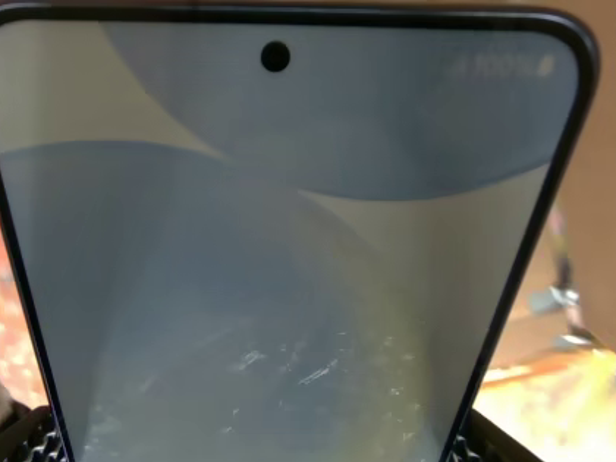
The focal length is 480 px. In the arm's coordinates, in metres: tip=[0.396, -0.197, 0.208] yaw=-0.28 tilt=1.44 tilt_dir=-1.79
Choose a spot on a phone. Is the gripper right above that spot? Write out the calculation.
Phone: pixel (276, 167)
Going straight down, the gripper lands at: (235, 433)
Gap right in the picture ~ 0.026 m
Gap up in the picture ~ 0.015 m
Picture right, in the arm's axes = (cos(yaw), sin(yaw)) = (cos(-0.28), sin(-0.28)) = (0.961, -0.276)
Picture up, in the arm's axes = (-sin(yaw), cos(yaw)) = (0.276, 0.961)
Move = gap right * picture right + gap up * picture up = 0.026 * (0.961, -0.276) + 0.015 * (0.276, 0.961) = (0.029, 0.007) m
Goal = tip + move = (0.396, -0.197) + (0.029, 0.007) = (0.425, -0.190) m
Distance to move = sqrt(0.029**2 + 0.007**2) = 0.030 m
Lined up (within 0.02 m)? 0.030 >= 0.02, so no
